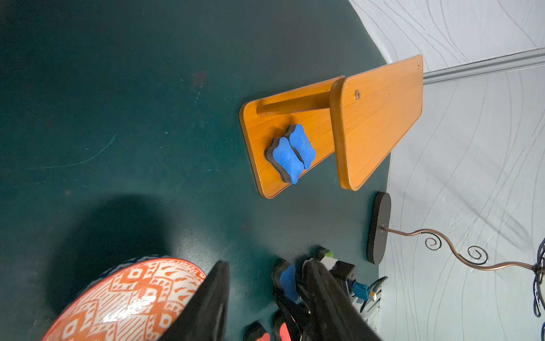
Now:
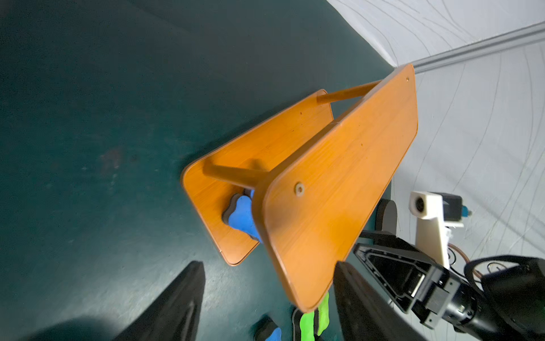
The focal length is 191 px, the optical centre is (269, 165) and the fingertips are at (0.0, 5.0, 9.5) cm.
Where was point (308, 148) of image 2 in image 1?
[362, 73]
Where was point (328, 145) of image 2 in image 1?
[373, 77]
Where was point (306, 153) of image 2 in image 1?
[362, 74]
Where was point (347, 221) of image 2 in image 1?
[377, 142]
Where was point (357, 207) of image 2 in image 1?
[381, 140]
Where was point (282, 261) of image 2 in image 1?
[346, 136]
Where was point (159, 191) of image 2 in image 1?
[224, 116]
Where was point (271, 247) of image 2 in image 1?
[341, 121]
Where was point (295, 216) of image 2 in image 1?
[354, 111]
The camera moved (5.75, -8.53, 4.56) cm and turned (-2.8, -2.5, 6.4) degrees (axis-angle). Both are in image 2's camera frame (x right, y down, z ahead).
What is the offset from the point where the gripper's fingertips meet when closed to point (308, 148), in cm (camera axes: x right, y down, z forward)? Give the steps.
In image 1: (362, 73)
Lens distortion: small, but non-square pixels can throw off triangulation
Estimated depth ≈ 11.8 cm
Right of the camera = (x - centre x) · depth / focal length = (308 - 269) · 11.8 / 191 = 2.4 cm
Down from the camera = (y - centre y) · depth / focal length = (148 - 165) · 11.8 / 191 = -1.1 cm
From the fingertips = (right, down, depth) - fingertips = (2.4, -1.1, 11.8) - (0.0, 5.0, 9.5) = (2.4, -6.1, 2.3) cm
Would the fingertips close on that exact spot? no
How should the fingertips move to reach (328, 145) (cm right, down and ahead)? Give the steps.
In image 1: (373, 77)
Lens distortion: small
Corrected for the turn = (373, 77) rotated by (2.8, 2.5, -6.4) degrees = (375, 51)
Disparity in y = 51 - 145 = -94 px
Pixels from centre = 51 - 165 = -114 px
Depth = (focal length · move down - pixels from centre · move ahead) / disparity = (191 · (-8.53) - (-114) · 4.56) / (-94) = (-1629.23 - (-519.84)) / (-94) = -1109.39 / (-94) = 11.8 cm
Right of the camera = (x - centre x) · depth / focal length = (328 - 269) · 11.8 / 191 = 3.6 cm
Down from the camera = (y - centre y) · depth / focal length = (145 - 165) · 11.8 / 191 = -1.2 cm
From the fingertips = (right, down, depth) - fingertips = (3.6, -1.2, 11.8) - (0.0, 5.0, 9.5) = (3.6, -6.2, 2.3) cm
Would the fingertips close on that exact spot? no
